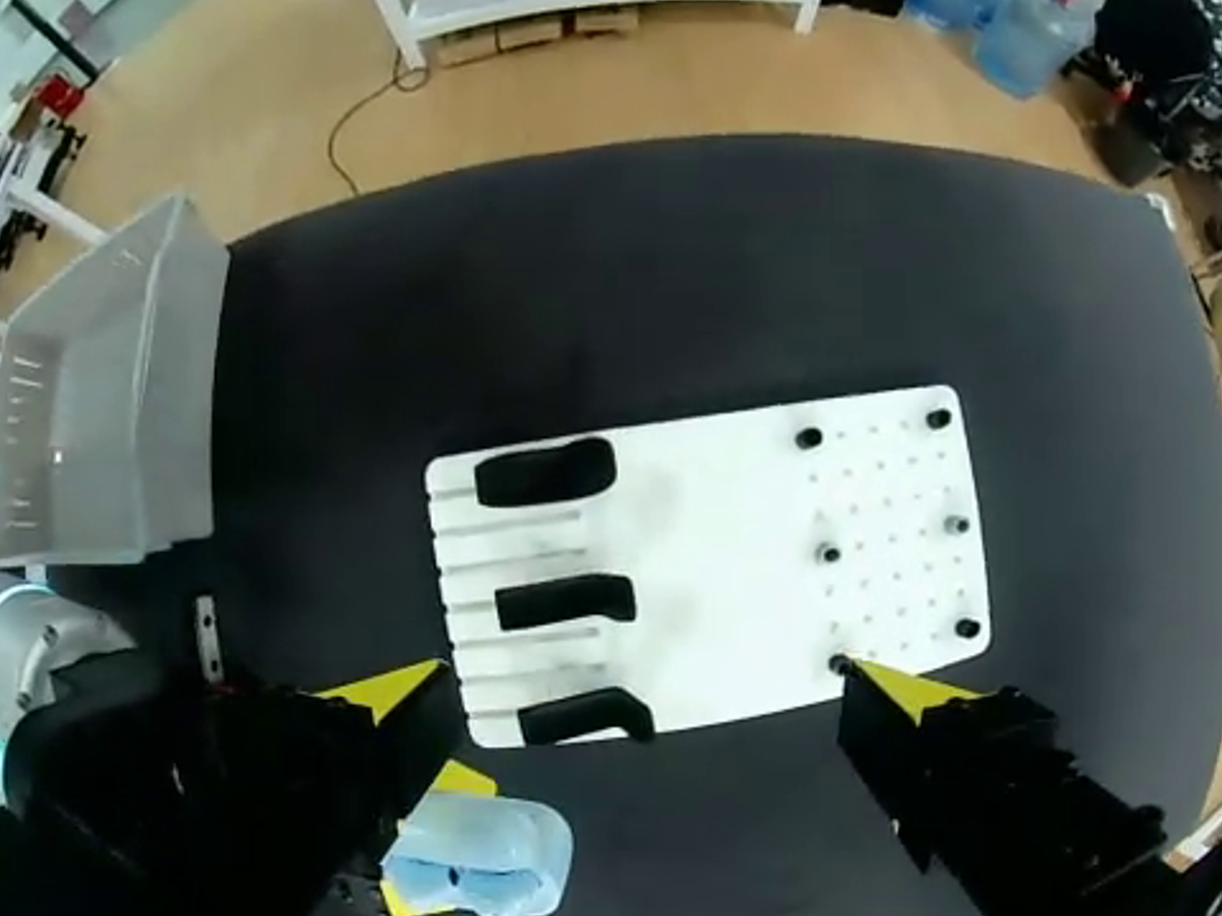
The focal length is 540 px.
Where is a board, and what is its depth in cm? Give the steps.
Position in the image: (725, 537)
Edges: (691, 420), (731, 721)
Span in pixels = √((731 − 691)² + (721 − 420)²) = 304 px
Real span ≈ 15.8 cm
Distance from the camera = focal length × real span / span in pixels = 540 × 15.8 / 304 = 28.1 cm
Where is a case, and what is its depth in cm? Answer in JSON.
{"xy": [483, 863], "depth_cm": 8.8}
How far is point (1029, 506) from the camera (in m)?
0.282
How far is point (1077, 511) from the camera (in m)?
0.283
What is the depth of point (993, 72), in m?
1.139
